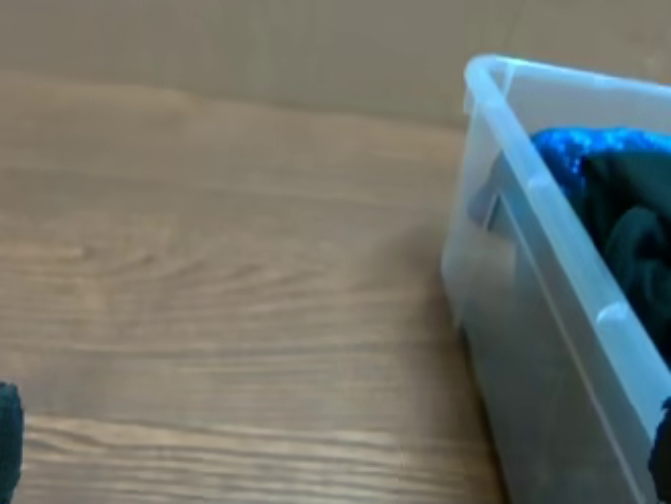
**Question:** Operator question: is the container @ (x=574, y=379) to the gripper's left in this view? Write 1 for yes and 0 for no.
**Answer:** 0

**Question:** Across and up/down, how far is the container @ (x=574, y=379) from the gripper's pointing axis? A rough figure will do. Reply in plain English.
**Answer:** To line the gripper up with the container @ (x=574, y=379) in its own frame, it should move 3in right and 3in down.

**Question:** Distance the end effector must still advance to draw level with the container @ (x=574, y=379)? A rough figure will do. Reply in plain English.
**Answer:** Along where the gripper points, the separation between its tips and the container @ (x=574, y=379) is 4in.

